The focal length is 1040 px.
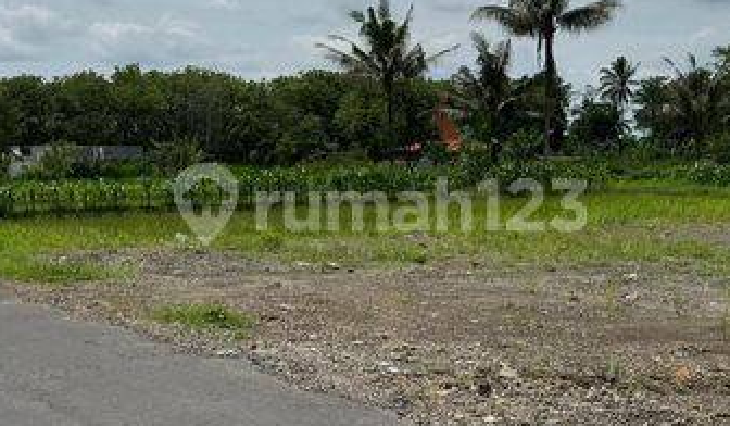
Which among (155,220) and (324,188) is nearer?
(155,220)

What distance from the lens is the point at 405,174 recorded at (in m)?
42.0

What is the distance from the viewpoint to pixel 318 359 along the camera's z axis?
26.3ft

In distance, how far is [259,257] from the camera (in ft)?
56.0

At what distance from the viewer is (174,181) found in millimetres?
36594

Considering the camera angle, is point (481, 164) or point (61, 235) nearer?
point (61, 235)

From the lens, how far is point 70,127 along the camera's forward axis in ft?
248

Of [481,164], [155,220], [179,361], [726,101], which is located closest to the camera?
[179,361]

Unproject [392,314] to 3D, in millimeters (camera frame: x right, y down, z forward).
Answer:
(278, 1029, 10576)

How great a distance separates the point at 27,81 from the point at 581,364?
7487 centimetres

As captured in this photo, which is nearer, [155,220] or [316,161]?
[155,220]

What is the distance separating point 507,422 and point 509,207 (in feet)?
84.9

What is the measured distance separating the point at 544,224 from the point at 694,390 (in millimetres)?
16135

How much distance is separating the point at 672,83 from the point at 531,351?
5244 cm

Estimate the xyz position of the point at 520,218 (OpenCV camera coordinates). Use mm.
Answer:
(3866, 133, 25745)

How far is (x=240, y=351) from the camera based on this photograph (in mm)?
8361

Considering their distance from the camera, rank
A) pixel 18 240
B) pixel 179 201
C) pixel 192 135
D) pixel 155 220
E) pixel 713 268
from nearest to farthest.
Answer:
pixel 713 268
pixel 18 240
pixel 155 220
pixel 179 201
pixel 192 135

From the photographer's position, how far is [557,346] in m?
8.57

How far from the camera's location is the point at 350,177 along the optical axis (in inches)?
1553

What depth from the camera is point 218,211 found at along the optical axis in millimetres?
32854

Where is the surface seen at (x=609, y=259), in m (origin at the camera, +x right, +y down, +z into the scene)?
(3.70, 0.71, 15.66)

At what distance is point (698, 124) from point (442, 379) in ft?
174

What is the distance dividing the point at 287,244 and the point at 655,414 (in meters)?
13.5
